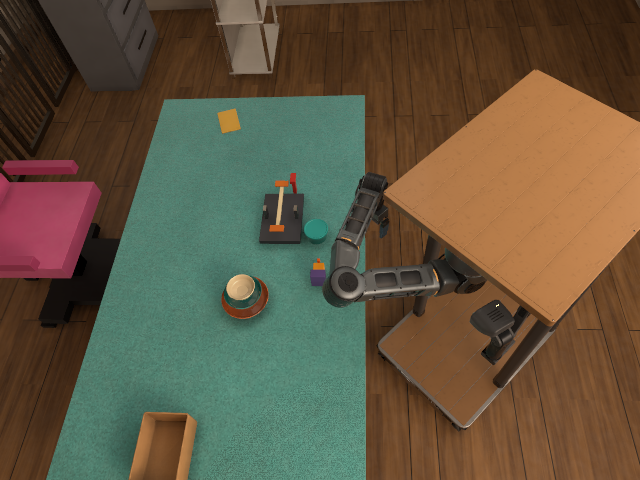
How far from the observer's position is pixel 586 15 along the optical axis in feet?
13.304

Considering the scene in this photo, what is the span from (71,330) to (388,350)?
1.803 m

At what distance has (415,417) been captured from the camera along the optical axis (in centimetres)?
245.1

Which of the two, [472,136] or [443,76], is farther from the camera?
[443,76]

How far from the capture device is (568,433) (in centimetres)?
236.3

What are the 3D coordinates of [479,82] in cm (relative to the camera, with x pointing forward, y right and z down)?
(371.5, 119.6, -118.1)

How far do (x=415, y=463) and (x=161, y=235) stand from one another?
1590mm

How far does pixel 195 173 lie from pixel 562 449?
2.187 metres

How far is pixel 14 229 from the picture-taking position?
254.0cm

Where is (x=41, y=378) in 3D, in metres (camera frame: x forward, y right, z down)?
(2.696, -1.516, 0.754)

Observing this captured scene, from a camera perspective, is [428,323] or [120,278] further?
[428,323]

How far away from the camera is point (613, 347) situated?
2570 millimetres

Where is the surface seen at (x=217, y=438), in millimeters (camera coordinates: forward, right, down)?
(1742, -361, 698)

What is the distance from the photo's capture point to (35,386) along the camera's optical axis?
105.26 inches

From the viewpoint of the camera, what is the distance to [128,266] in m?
2.156

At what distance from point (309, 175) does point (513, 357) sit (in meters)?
1.208

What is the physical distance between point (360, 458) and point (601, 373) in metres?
1.531

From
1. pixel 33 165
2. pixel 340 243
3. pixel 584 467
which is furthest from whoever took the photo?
pixel 33 165

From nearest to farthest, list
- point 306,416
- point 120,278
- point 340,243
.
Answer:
point 340,243 → point 306,416 → point 120,278

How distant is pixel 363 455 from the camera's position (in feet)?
5.510

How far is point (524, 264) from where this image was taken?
1.303 metres

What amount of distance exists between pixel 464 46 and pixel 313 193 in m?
2.425

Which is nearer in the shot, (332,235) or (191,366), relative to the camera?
(191,366)
